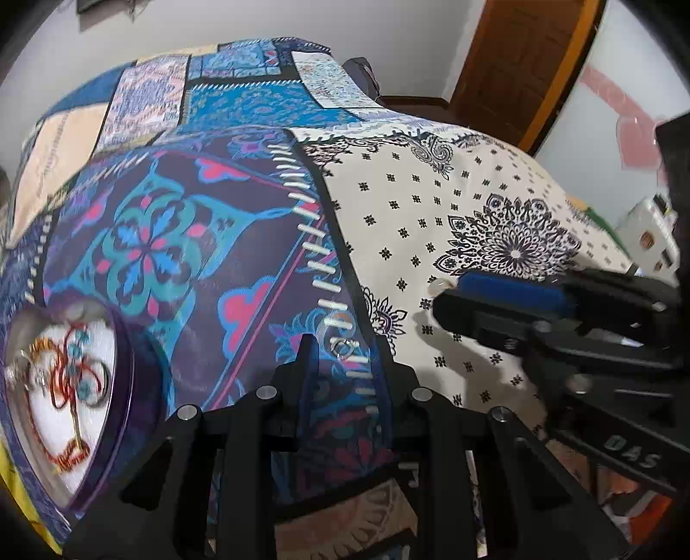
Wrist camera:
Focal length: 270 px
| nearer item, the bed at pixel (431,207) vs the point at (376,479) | The point at (376,479) |
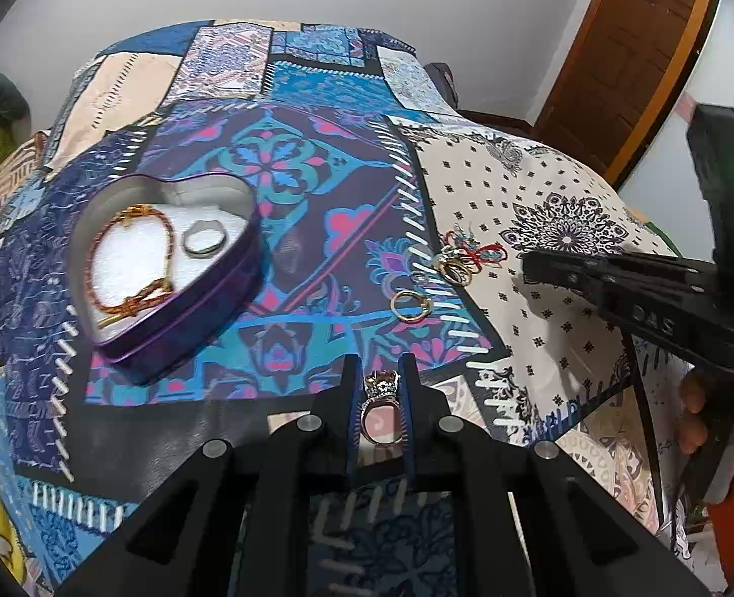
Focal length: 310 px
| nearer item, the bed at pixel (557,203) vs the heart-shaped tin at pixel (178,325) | The heart-shaped tin |
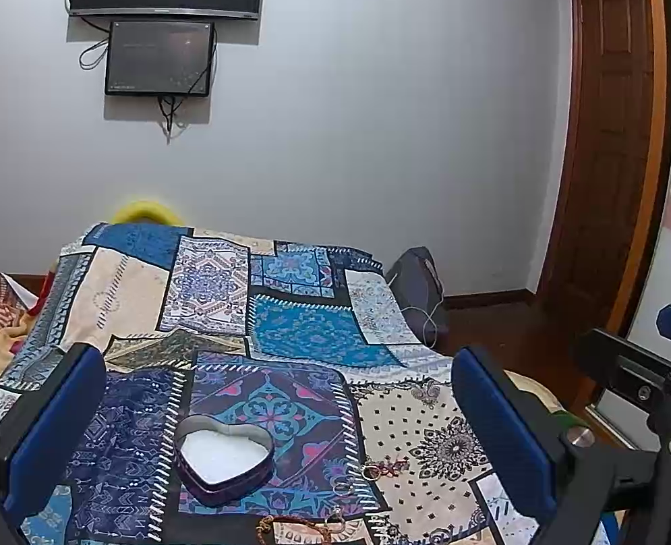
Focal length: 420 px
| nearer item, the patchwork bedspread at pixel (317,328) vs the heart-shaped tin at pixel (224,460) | The heart-shaped tin |
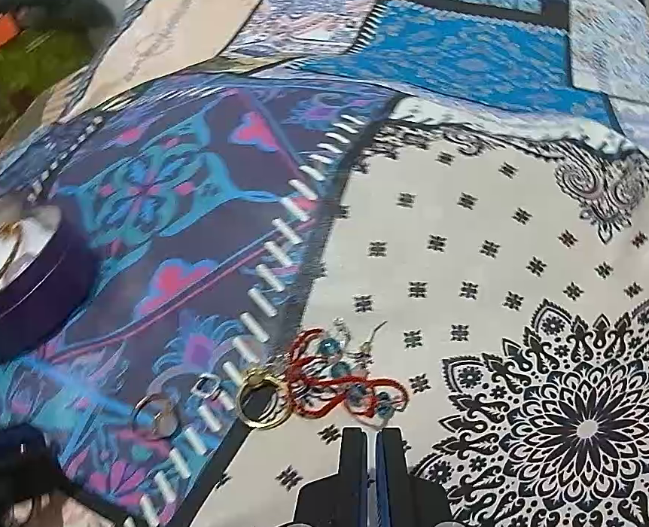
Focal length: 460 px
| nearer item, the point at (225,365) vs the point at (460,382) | The point at (460,382) |
